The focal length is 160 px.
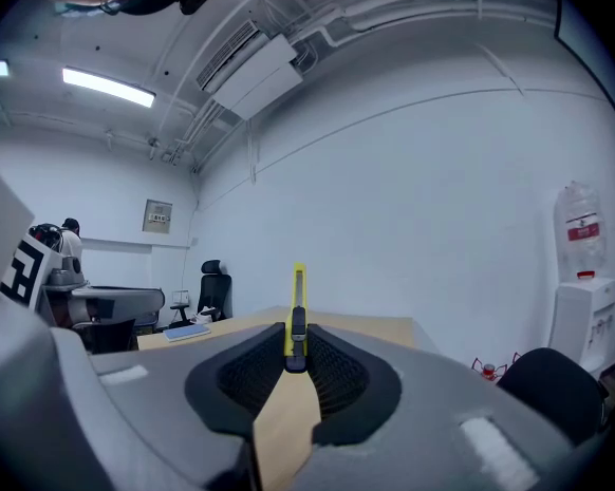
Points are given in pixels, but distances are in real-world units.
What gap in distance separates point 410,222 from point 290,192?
0.92 meters

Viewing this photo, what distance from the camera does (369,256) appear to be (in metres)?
0.92

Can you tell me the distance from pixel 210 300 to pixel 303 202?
4.949 ft

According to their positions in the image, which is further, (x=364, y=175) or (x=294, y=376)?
(x=364, y=175)

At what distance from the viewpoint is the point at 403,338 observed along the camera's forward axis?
0.55 metres

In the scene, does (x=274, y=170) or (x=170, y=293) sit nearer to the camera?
(x=274, y=170)

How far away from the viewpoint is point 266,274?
1356 mm

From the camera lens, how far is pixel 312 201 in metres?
1.17

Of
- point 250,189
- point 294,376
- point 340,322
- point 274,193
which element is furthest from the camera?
point 250,189

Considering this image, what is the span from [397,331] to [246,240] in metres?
1.45

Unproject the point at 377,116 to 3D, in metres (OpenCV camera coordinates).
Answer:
(0.514, -0.918, 0.918)

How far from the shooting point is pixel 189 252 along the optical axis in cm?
230.3

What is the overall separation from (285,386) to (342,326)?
48.0cm

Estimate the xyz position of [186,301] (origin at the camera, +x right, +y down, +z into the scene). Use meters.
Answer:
(-1.946, 0.912, 2.103)

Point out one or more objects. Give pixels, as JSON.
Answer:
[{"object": "knife", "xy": [296, 309]}]

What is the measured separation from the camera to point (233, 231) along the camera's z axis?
1.70 m

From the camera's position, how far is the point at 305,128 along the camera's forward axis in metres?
1.26

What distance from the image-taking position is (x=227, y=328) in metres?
0.71
